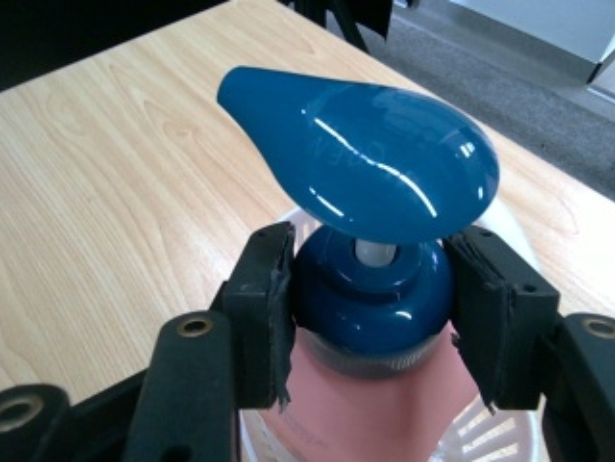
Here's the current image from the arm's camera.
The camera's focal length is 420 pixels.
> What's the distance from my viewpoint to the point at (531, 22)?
The depth is 1374mm.
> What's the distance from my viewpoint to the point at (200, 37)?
The depth is 453mm.
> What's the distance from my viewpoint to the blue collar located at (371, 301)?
The depth is 76mm.
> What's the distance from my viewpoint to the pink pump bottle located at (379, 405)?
The depth is 88mm.
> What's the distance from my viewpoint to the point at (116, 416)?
The depth is 63mm.
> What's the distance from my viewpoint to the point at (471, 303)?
The depth is 82mm.
